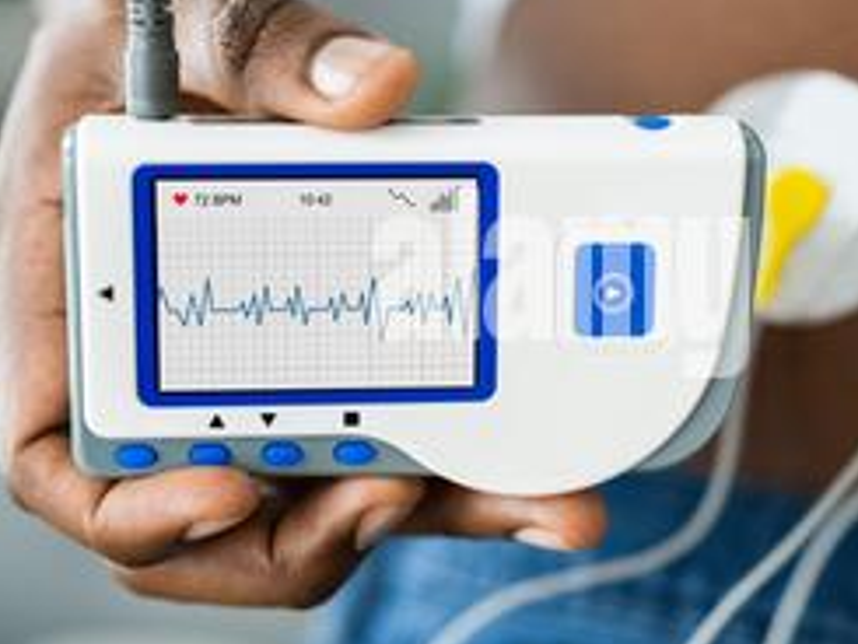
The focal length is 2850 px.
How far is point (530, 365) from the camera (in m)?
0.507
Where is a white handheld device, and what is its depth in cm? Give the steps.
Location: (411, 292)
Edge pixels: (75, 306), (747, 285)
Apparent size = √((747 − 75)² + (306 − 285)²) = 672 px
Real size ≈ 11.7 cm
Depth = focal length × real size / apparent size = 2850 × 11.7 / 672 = 49.6 cm
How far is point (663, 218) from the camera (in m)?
0.498
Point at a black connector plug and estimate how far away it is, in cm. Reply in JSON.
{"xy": [148, 33], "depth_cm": 50.0}
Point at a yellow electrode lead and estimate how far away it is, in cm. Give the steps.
Location: (789, 222)
Edge pixels: (758, 306), (807, 169)
Apparent size = √((807 − 758)² + (306 − 169)²) = 145 px
Real size ≈ 3.0 cm
Depth = focal length × real size / apparent size = 2850 × 3.0 / 145 = 59.0 cm
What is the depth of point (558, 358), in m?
0.507
